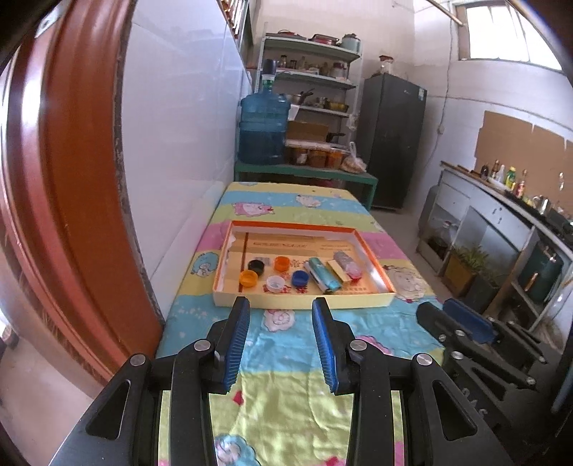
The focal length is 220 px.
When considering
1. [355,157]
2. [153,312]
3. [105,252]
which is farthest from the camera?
[355,157]

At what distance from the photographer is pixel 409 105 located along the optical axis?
1.620m

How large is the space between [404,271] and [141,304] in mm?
506

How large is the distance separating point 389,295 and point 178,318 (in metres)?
0.340

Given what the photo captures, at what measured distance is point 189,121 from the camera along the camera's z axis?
331 millimetres

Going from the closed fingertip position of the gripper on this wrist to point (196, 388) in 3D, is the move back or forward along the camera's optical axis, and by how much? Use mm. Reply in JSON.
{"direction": "back", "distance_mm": 76}

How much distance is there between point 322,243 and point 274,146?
806 millimetres

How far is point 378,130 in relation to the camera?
1793 mm

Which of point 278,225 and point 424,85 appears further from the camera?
point 424,85

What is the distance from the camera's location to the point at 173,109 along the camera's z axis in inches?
9.84

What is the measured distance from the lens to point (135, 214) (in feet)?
0.663

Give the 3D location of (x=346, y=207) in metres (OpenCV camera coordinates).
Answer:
(0.225, -0.134, 0.743)

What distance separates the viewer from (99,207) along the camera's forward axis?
140 millimetres

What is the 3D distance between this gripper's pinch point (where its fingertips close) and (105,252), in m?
0.166

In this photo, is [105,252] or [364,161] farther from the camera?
[364,161]

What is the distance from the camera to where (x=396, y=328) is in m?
0.311

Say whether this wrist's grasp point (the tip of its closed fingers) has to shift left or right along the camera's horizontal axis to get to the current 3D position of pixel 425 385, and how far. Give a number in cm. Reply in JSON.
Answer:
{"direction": "right", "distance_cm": 4.7}

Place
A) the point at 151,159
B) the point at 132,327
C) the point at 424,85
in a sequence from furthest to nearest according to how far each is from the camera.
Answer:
the point at 424,85 > the point at 151,159 > the point at 132,327

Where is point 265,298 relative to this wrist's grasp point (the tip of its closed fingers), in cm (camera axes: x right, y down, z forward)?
(-2.4, 4.2, 18.7)

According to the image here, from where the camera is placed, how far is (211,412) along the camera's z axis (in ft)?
0.607

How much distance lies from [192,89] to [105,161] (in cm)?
26.8

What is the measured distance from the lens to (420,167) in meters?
2.025

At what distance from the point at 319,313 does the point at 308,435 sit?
0.613 feet

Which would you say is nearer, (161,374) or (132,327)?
(161,374)

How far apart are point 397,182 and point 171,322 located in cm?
244.7

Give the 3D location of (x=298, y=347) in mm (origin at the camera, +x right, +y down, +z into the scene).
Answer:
(22, 138, 280)

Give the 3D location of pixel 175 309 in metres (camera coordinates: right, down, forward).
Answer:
(-0.164, 0.098, 0.301)
